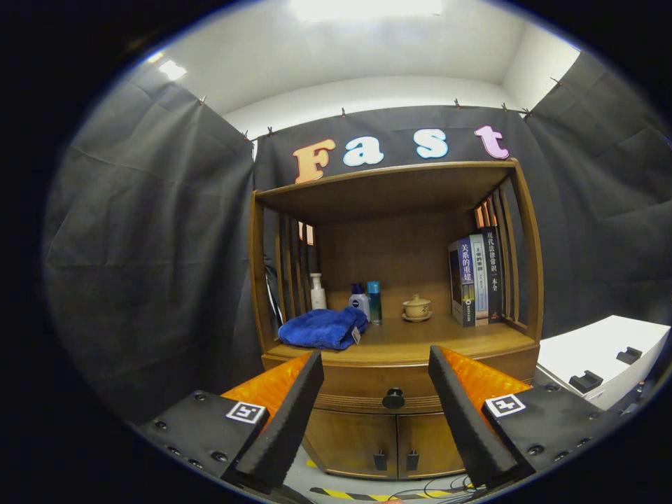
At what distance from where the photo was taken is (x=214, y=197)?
3.655 feet

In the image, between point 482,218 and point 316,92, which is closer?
point 482,218

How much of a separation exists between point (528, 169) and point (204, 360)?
2123 mm

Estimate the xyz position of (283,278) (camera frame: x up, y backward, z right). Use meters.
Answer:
(-0.077, -0.589, -0.139)

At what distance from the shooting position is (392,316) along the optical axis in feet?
2.35

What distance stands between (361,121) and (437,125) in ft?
1.77

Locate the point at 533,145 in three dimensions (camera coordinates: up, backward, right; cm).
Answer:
(89.0, -96.5, 129.9)

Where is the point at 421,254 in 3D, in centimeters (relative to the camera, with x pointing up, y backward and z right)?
(-0.8, -71.2, 27.9)

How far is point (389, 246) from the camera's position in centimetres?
75.1

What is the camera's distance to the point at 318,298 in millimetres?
693

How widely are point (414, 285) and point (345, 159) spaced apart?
1.07 m

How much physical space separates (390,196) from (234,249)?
3.197 feet

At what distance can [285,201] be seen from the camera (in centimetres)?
54.5

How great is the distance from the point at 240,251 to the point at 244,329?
1.625 ft

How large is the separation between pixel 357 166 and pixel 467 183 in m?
1.00

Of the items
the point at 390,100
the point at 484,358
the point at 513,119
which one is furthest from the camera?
the point at 390,100

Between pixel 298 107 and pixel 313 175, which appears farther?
pixel 298 107

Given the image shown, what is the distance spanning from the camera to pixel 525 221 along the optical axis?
1.068 ft

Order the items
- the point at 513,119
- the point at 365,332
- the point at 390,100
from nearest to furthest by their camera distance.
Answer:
the point at 365,332 → the point at 513,119 → the point at 390,100

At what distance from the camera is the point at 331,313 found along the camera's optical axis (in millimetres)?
578

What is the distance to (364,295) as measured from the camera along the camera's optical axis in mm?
670

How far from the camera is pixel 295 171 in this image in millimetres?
1474

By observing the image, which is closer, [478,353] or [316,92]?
[478,353]
